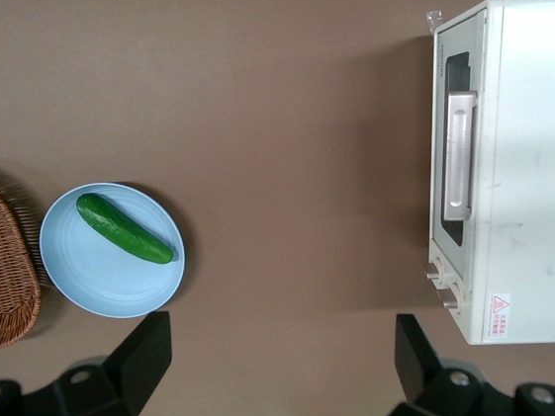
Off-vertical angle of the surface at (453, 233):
3 deg
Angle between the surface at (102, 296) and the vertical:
67 deg
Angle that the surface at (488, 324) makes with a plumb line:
88 deg
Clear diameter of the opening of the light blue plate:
21.2cm
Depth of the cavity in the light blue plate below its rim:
1.8cm
